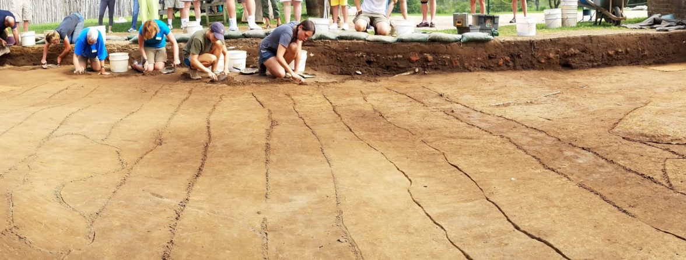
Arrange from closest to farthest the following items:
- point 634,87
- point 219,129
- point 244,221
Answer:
point 244,221
point 219,129
point 634,87

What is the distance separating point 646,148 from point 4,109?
6212 mm

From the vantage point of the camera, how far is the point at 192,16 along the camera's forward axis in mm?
14922

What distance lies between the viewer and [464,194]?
4.34 meters

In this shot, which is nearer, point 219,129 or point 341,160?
point 341,160

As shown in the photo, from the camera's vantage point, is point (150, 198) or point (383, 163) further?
point (383, 163)

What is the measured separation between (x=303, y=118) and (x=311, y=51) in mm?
3345

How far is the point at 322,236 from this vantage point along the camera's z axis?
3.74m

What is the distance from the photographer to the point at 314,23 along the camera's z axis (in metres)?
10.0

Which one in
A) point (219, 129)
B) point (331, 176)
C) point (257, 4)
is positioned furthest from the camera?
point (257, 4)

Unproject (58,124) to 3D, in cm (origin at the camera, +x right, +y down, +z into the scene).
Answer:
(-265, -5, 617)

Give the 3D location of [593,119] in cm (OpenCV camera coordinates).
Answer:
(232, -10, 615)

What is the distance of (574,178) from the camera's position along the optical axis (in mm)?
4539

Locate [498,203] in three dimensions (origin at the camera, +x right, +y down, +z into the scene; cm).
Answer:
(97, 46, 416)

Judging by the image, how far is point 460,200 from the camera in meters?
4.24

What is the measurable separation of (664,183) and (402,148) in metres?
1.98

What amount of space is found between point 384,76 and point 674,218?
19.7 feet

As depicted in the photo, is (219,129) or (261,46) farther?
(261,46)

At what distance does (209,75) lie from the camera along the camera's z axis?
8656 millimetres

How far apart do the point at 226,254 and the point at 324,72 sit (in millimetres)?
6495

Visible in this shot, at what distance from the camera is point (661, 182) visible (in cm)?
436

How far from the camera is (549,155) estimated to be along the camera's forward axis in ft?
16.7

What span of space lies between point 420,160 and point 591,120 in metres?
2.01
